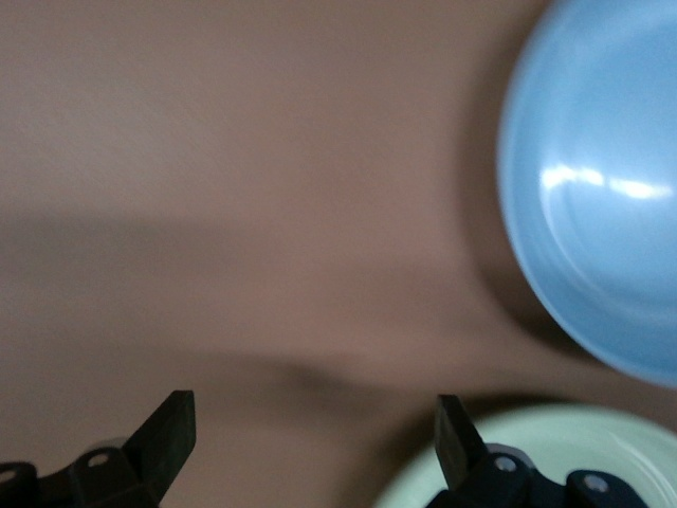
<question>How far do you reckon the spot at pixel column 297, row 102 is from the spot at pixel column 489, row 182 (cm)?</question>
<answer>9.7 centimeters</answer>
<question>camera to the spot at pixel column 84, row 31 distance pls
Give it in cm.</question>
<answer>18.5 centimeters</answer>
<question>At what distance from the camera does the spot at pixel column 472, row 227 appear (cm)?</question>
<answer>19.6 centimeters</answer>
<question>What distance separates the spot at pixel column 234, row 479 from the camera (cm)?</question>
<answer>21.2 centimeters</answer>
